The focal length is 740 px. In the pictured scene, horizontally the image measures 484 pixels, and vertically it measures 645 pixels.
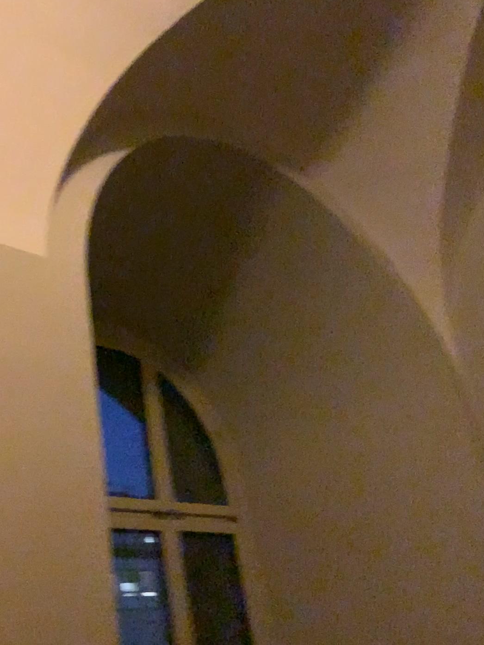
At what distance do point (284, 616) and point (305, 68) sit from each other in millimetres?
2864

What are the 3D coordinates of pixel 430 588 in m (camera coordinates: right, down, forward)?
(0.90, 1.28, 3.68)

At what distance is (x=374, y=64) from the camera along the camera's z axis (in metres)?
3.62

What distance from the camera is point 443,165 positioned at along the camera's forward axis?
4031 mm

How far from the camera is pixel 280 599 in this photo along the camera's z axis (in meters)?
4.12

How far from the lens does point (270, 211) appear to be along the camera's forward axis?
4001 millimetres

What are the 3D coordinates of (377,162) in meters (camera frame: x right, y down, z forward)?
(0.74, -0.87, 3.98)

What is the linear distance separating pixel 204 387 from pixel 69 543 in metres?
2.75

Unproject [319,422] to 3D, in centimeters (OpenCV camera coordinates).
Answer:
(44, 57, 430)

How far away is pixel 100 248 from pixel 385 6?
182 centimetres

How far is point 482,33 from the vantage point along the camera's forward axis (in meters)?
3.58

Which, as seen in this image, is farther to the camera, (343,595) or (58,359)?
(343,595)

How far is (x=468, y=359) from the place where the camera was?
401cm

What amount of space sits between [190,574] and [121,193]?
2.29m

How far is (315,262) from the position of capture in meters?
4.18

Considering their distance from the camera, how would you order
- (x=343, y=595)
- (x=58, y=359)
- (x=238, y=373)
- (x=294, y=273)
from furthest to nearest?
1. (x=238, y=373)
2. (x=294, y=273)
3. (x=343, y=595)
4. (x=58, y=359)

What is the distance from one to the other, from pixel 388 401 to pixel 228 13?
2.20m

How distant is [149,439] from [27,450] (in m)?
2.34

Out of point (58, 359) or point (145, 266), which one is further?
point (145, 266)

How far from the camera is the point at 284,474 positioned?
4.35m

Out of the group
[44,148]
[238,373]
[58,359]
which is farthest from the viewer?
[238,373]

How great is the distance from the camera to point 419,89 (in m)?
3.75
